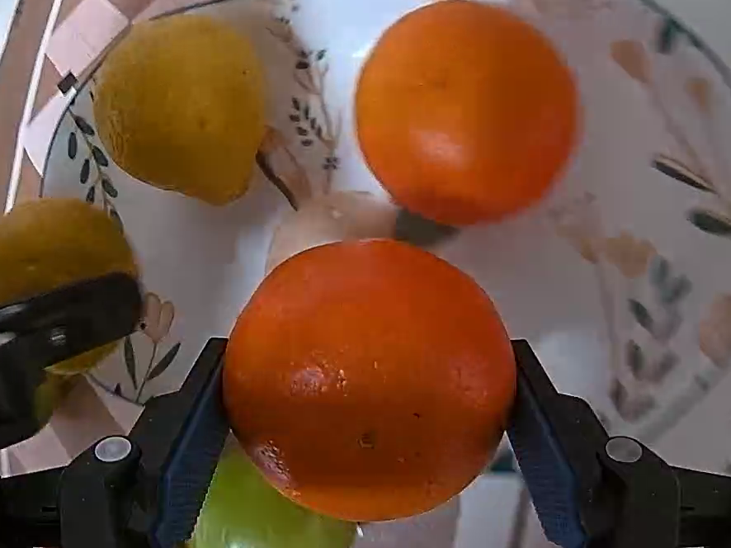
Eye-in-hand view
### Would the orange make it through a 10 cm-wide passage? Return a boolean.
true

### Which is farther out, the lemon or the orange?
lemon

